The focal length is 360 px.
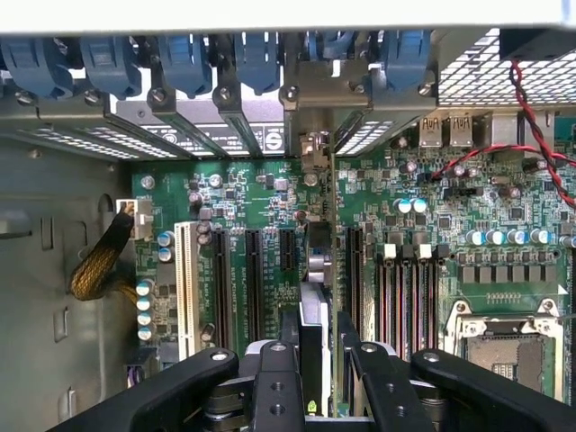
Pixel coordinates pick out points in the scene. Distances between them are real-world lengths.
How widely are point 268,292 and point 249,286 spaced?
0.49 inches

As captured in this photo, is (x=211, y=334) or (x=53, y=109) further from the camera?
(x=211, y=334)

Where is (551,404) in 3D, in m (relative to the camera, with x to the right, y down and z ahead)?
(0.060, 0.042, 0.079)

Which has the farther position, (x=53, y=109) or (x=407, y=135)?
(x=407, y=135)

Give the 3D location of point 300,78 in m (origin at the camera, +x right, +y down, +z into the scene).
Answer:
(0.004, -0.042, 0.106)

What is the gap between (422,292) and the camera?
21.8cm

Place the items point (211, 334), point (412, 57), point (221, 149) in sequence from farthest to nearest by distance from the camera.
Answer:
point (211, 334), point (221, 149), point (412, 57)

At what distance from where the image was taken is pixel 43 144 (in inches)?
5.59

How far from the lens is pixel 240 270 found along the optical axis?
218 millimetres

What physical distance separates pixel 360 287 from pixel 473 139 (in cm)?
10.9

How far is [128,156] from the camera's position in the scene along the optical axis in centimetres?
19.1

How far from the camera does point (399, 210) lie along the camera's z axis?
216 millimetres

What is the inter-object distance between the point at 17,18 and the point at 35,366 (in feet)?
0.438

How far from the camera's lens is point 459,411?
0.094m

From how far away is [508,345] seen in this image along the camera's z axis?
0.717 ft

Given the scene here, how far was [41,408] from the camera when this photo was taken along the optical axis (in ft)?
0.474

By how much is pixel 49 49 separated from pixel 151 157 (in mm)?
109

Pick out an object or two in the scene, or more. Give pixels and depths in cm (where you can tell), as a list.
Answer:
- gpu (312, 316)
- motherboard (252, 189): 21.7 cm
